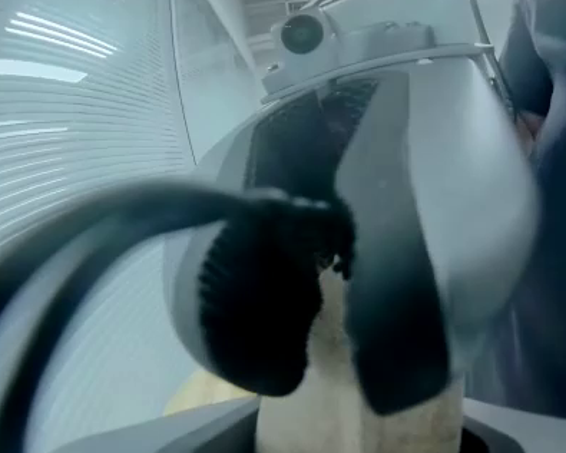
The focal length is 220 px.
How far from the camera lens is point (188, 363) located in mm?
555

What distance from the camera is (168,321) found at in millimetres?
555

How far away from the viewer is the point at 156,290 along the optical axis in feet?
1.824

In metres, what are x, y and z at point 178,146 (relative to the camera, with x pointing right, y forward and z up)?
(-0.393, 0.821, 0.307)

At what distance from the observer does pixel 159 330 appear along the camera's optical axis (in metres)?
0.511

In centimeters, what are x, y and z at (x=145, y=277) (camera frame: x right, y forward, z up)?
(-36.2, 53.0, -11.3)

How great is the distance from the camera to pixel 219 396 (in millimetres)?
417

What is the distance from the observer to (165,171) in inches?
28.40

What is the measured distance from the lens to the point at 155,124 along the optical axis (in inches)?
27.30

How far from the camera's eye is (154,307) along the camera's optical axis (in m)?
0.523

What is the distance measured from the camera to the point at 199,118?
1.012 meters
